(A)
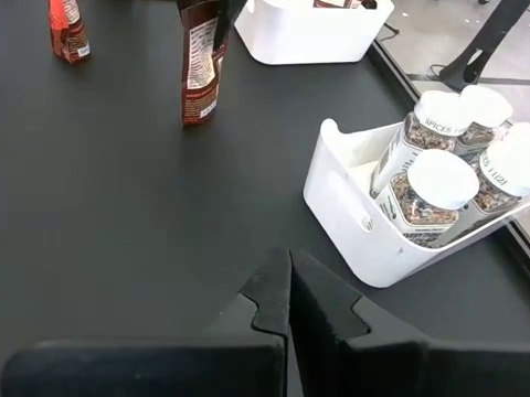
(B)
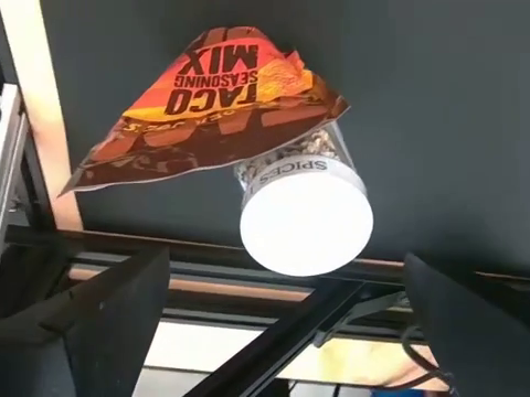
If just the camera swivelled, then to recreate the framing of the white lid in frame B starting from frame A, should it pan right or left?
right

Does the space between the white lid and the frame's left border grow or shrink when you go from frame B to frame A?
grow

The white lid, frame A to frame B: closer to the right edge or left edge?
left edge

